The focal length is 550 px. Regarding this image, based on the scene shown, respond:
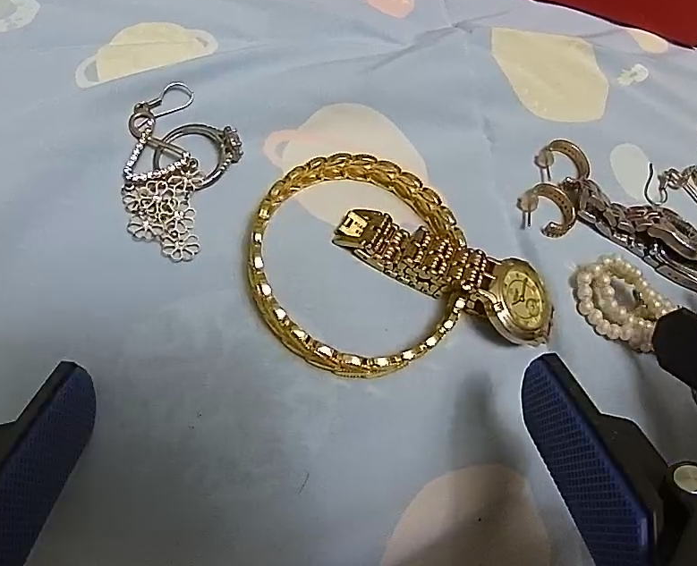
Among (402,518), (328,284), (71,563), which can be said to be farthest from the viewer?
(328,284)

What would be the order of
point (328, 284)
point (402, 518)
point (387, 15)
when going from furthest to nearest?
point (387, 15)
point (328, 284)
point (402, 518)

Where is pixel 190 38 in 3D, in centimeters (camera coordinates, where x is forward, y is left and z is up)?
(16.0, 5.0, 7.7)

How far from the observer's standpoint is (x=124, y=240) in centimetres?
12.9

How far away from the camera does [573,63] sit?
194 millimetres

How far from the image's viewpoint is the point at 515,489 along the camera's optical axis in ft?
0.41

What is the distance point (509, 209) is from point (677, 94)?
0.420 ft

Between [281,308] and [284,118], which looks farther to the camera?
[284,118]

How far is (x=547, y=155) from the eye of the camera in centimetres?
17.1

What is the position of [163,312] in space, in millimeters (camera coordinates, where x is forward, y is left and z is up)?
(124, 43, -7)

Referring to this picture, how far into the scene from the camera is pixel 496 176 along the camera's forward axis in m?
0.16

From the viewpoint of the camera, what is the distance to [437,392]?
0.13m

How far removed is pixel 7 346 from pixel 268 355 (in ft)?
0.20

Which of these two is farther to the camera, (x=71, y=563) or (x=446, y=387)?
(x=446, y=387)

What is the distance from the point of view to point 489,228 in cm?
15.4

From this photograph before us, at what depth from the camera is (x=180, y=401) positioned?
11.7 cm

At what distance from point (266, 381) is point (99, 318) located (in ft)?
0.14

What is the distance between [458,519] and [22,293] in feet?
0.38

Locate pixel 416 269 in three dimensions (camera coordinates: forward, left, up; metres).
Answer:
(0.140, -0.017, 0.003)

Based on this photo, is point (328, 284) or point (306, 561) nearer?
point (306, 561)

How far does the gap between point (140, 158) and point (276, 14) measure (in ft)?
0.25

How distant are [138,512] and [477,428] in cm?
8.0

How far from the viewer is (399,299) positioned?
0.455 feet
